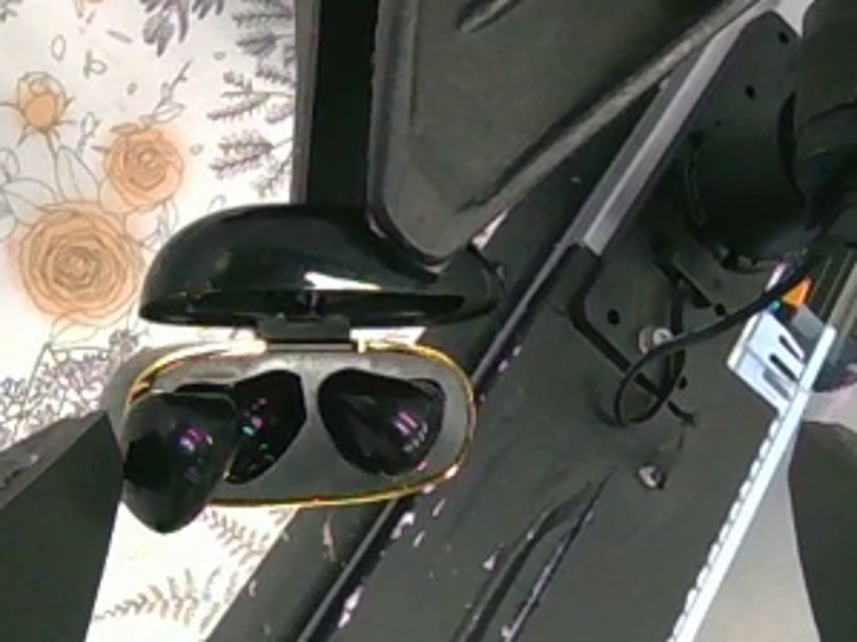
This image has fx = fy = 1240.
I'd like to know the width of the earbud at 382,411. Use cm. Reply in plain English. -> From the image, the width of the earbud at 382,411 is estimated at 1.6 centimeters.
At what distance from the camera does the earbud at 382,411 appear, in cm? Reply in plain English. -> In camera coordinates, the earbud at 382,411 has a depth of 16.2 centimeters.
